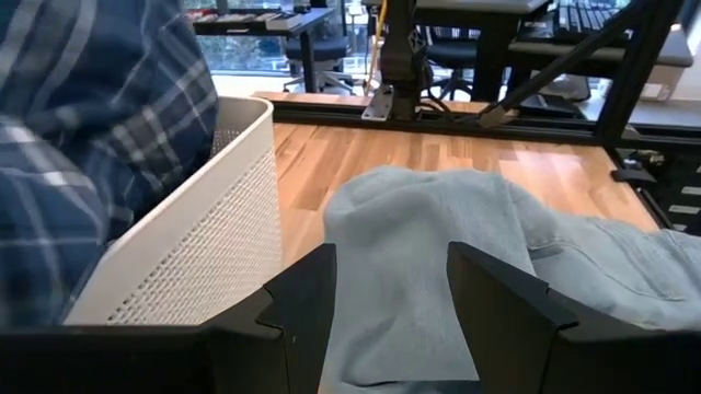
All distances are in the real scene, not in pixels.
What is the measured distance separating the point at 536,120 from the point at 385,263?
1.859 ft

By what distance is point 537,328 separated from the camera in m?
0.060

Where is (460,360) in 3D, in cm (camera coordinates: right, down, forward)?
(6.1, 9.2, 20.2)

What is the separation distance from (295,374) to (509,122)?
71.9cm

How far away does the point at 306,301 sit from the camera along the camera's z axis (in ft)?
0.238

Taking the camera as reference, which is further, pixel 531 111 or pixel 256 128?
pixel 531 111

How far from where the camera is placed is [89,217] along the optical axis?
5.14 inches

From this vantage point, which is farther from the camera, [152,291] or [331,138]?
[331,138]

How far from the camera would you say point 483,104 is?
30.73 inches

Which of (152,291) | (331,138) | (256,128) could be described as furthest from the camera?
(331,138)

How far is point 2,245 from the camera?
0.360 ft

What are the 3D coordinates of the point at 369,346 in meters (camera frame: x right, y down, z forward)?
(0.011, 0.099, 0.239)

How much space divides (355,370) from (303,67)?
2.392 metres

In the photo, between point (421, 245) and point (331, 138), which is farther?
point (331, 138)

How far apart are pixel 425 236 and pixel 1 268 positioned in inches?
8.39

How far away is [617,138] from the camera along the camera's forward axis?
0.626m

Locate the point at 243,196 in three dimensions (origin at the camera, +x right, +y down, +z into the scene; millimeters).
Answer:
(-73, -3, 234)

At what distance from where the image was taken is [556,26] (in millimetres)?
854

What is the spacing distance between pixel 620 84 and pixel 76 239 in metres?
0.736

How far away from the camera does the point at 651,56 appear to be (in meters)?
0.545

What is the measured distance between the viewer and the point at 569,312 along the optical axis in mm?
62

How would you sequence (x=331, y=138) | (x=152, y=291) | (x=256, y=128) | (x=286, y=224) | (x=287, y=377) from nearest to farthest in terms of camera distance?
1. (x=287, y=377)
2. (x=152, y=291)
3. (x=256, y=128)
4. (x=286, y=224)
5. (x=331, y=138)

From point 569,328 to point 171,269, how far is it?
172 mm
